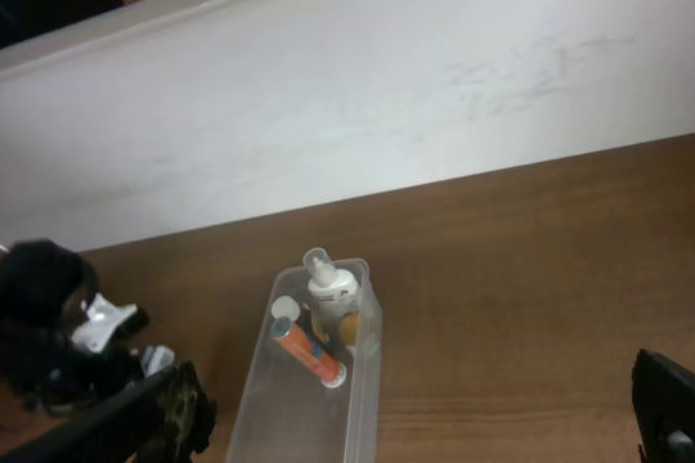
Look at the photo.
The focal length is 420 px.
> you're the gripper. is the white bottle at 332,283 less than 1000 mm from your fingertips? (yes/no)
Yes
